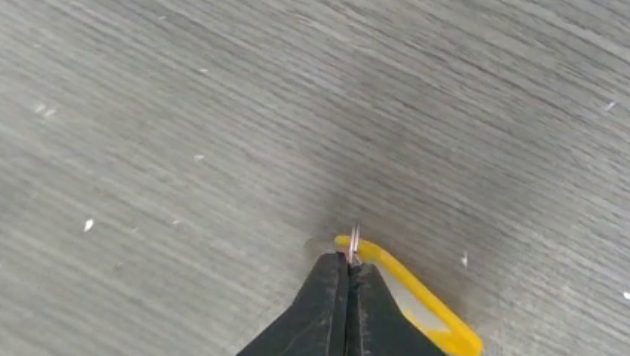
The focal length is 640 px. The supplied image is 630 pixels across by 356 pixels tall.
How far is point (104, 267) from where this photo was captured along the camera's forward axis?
182mm

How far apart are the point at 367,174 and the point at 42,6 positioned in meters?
0.099

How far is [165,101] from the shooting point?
0.585ft

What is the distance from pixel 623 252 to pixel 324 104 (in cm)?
9.0

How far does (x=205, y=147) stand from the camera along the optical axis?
17.8 centimetres

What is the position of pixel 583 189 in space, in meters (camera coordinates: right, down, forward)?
(0.072, 0.003, 0.167)

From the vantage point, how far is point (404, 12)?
0.559 feet

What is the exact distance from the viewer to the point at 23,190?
18.4 centimetres

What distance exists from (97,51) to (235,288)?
7.5 centimetres

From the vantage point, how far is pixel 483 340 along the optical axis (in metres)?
0.172

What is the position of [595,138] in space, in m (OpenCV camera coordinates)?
(0.075, -0.010, 0.166)

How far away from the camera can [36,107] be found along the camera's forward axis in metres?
0.182

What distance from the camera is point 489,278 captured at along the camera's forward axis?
171 mm

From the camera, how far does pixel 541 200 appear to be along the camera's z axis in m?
0.169

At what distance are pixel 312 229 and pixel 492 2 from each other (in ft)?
0.253

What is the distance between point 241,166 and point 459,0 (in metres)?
0.073

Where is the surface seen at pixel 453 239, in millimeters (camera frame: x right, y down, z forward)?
(38, 17, 171)

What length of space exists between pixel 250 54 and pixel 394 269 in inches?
2.74
